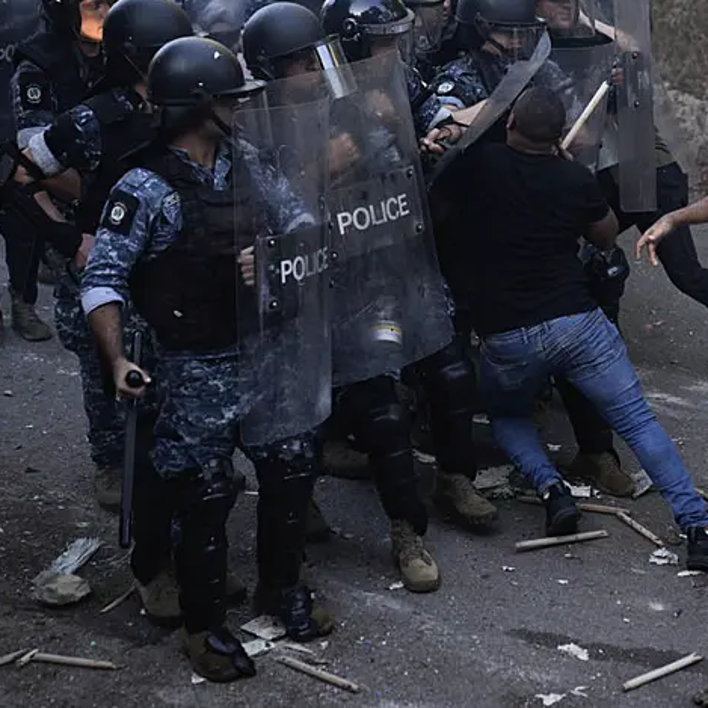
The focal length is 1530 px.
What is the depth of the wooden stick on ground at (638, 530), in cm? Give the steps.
Opposite edges: (616, 511), (664, 547)
Real size ≈ 22.8 cm
Apparent size = √((664 - 616)² + (547 - 511)²) = 60 px
Distance from the camera = focal length × real size / apparent size = 1530 × 22.8 / 60 = 581.4 cm
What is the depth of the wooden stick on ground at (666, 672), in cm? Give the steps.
Opposite edges: (621, 689), (702, 655)
Real size ≈ 26.9 cm
Apparent size = √((702 - 621)² + (689 - 655)²) = 88 px
Distance from the camera = focal length × real size / apparent size = 1530 × 26.9 / 88 = 467.7 cm
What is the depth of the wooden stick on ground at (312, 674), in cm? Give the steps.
Opposite edges: (277, 656), (359, 691)
Real size ≈ 27.4 cm
Apparent size = √((359 - 277)² + (691 - 656)²) = 89 px
Distance from the camera = focal length × real size / apparent size = 1530 × 27.4 / 89 = 471.0 cm
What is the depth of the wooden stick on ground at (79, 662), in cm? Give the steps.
Opposite edges: (30, 657), (118, 667)
Real size ≈ 27.5 cm
Apparent size = √((118 - 30)² + (667 - 657)²) = 89 px
Distance from the camera = focal length × real size / apparent size = 1530 × 27.5 / 89 = 472.8 cm
